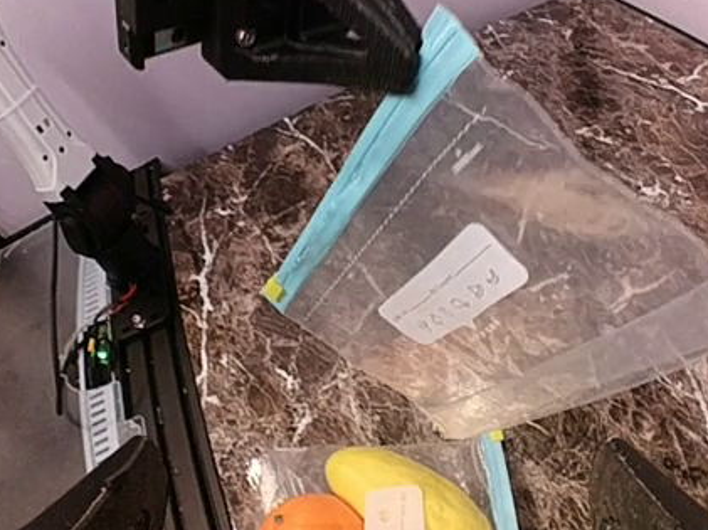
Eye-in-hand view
In the wrist camera frame, the gripper points at the bag at x=389, y=517 by going down.
The fingertips would come level with the bag at x=389, y=517 after a forward move of 124 millimetres.
Relative to the jaws, the side-to-side position of the yellow fruit at x=456, y=527 is 47 millimetres right.
Going by the hand-eye camera, the hand must shift toward the yellow fruit at x=456, y=527 down.
The forward offset of the yellow fruit at x=456, y=527 from the gripper's fingertips along the gripper's pointing direction is 120 millimetres.
